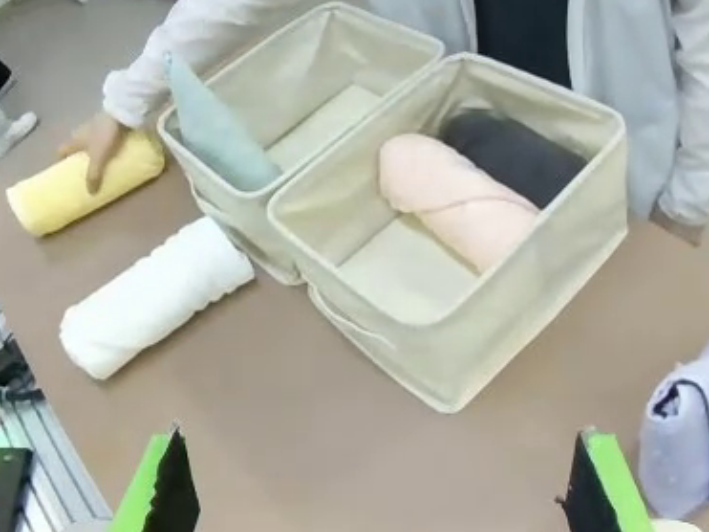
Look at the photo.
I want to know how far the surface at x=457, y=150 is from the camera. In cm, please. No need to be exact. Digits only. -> 72
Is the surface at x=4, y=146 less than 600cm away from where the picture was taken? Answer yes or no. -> yes
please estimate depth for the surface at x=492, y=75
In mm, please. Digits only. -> 686
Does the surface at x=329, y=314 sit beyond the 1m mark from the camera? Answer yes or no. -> no
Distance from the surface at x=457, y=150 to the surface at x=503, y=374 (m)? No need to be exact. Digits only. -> 0.24
